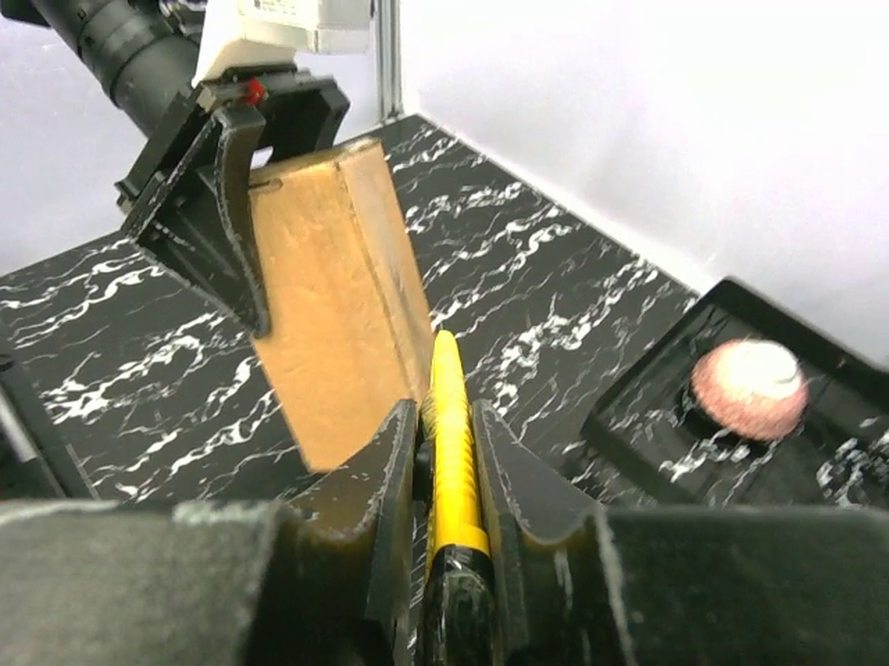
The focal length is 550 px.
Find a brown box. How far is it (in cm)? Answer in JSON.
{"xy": [347, 350], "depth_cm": 29.0}
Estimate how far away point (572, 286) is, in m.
0.73
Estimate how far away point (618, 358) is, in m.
0.65
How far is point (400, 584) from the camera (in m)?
0.08
